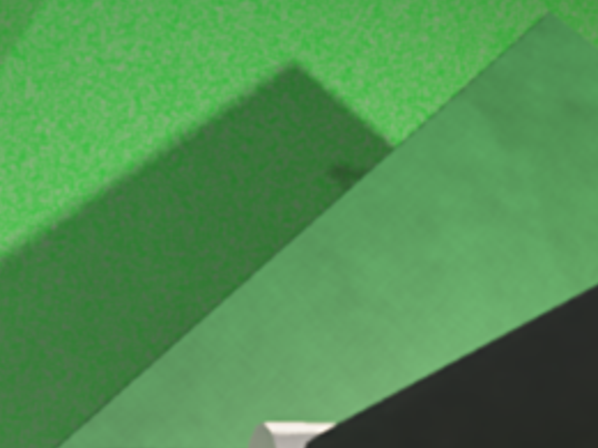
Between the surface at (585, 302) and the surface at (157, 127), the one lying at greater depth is the surface at (157, 127).
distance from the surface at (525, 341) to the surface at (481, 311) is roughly 538 mm
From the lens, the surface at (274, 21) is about 1942 mm away.
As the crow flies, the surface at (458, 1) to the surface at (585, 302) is 2054 mm.
